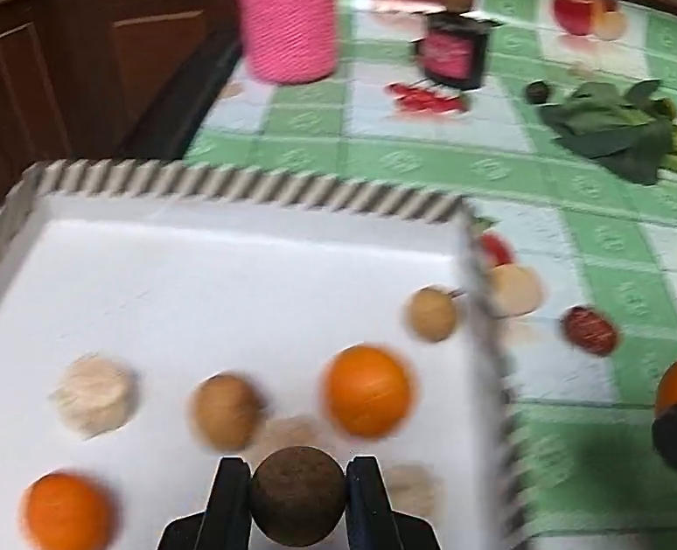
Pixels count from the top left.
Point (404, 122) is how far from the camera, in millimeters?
379 mm.
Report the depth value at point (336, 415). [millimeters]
183 mm.
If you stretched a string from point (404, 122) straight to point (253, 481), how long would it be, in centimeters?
31.8 cm.
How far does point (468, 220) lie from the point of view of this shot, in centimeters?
25.0 cm.
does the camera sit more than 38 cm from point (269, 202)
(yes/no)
No.
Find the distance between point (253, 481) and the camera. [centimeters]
10.9 cm.
